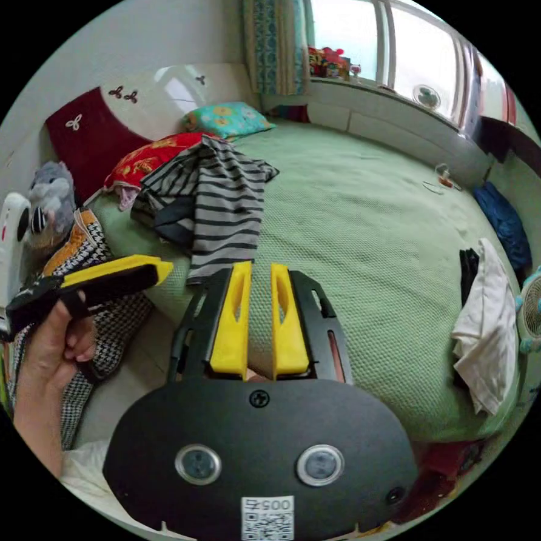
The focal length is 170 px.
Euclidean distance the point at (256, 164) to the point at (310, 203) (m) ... 0.19
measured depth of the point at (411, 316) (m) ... 0.22
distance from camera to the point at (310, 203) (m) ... 0.38
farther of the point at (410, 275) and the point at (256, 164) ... point at (256, 164)
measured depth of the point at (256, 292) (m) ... 0.26
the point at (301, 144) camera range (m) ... 0.66
